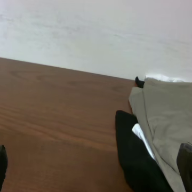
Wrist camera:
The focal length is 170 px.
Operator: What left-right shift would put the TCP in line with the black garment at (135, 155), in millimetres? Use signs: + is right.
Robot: 79
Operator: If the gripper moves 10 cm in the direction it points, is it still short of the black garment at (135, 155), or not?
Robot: yes
